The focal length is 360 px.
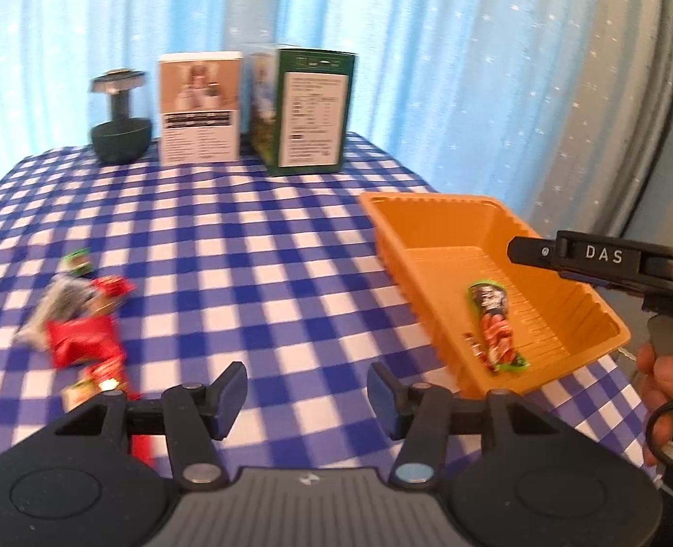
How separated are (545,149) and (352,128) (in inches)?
25.22

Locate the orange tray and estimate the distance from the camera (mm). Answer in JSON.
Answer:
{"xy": [415, 212], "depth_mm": 426}

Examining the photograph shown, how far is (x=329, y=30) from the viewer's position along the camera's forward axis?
2.235 ft

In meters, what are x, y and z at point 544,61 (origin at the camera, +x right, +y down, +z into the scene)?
(0.597, -0.591, 0.766)

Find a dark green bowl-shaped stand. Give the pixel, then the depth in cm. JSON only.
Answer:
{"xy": [121, 125], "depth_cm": 52.6}

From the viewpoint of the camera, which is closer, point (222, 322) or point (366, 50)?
point (222, 322)

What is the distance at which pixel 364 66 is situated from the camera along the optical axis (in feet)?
2.452

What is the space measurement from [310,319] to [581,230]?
1.136m

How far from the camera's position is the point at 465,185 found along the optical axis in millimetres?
972

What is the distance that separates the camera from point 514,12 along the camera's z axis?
0.660 m

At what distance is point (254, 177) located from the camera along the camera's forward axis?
0.540m

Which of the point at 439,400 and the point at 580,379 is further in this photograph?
the point at 580,379

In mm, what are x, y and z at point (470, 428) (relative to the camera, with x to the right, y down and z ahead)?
(38, 42, 88)

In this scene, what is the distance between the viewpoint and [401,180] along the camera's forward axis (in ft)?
2.010

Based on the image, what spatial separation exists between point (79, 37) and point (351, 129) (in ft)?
2.502

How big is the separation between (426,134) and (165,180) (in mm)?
679

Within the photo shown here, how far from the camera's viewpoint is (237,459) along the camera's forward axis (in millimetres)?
213

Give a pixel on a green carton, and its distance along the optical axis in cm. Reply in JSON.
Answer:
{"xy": [313, 115], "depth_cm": 51.6}

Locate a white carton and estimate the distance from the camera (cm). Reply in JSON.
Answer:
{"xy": [200, 110], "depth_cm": 51.9}

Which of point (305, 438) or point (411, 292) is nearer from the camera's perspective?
point (305, 438)

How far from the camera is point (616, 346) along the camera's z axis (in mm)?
259
